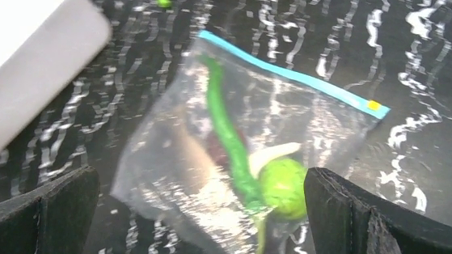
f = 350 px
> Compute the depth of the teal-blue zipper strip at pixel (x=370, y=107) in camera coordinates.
42.4 centimetres
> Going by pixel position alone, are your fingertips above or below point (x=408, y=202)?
above
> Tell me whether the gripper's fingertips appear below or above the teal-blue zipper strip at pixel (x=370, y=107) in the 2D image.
below
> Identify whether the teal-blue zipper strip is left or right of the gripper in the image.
right
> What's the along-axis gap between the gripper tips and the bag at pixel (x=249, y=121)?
22.4 centimetres
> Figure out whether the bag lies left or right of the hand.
right
